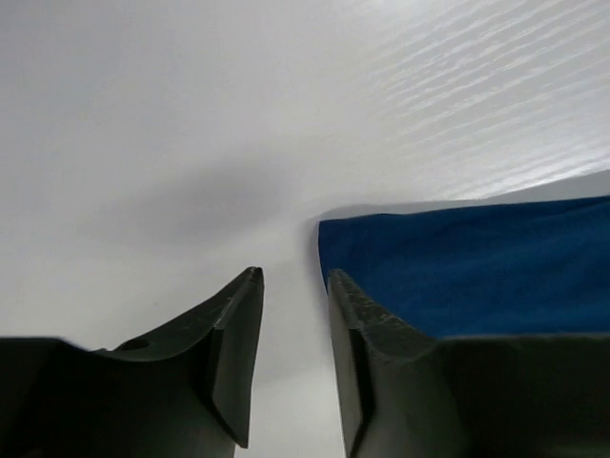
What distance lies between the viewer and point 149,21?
166 millimetres

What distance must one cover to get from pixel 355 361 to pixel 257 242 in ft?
0.444

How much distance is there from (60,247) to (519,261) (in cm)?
25.5

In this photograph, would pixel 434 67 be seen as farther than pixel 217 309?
Yes

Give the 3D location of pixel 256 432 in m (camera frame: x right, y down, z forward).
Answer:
(-0.035, 0.138, 0.258)

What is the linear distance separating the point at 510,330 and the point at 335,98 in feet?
0.514

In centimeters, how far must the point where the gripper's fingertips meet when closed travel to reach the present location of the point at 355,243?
5.7

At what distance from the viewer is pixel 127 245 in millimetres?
209

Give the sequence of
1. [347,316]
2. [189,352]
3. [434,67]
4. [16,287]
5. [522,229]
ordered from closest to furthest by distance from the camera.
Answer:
1. [189,352]
2. [347,316]
3. [434,67]
4. [522,229]
5. [16,287]

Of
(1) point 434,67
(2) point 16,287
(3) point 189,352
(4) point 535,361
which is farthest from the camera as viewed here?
(2) point 16,287

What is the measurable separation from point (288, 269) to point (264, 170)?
0.188 feet

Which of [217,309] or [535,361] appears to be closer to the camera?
[535,361]

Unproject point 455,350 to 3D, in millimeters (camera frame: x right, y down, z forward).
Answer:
(14, 11, 34)

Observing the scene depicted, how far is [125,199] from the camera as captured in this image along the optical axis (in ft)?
0.653

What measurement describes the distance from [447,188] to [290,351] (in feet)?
0.436

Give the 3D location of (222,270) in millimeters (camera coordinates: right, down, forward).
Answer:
(-48, 21, 212)

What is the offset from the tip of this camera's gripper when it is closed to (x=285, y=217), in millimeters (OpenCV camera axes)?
(-6, -25, 49)

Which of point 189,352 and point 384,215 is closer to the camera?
point 189,352

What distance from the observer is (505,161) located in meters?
0.181

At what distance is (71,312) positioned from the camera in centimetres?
22.8

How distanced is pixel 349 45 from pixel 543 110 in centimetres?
9.4

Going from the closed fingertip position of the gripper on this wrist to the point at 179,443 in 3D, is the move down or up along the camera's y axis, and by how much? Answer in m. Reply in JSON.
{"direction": "down", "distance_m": 0.022}

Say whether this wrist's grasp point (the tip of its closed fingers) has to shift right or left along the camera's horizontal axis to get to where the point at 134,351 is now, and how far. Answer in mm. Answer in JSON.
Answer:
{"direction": "left", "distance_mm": 25}

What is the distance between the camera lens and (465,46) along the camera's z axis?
0.535 feet

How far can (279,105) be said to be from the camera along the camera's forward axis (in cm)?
17.7

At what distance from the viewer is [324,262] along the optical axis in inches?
7.95

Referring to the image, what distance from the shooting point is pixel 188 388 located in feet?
0.211
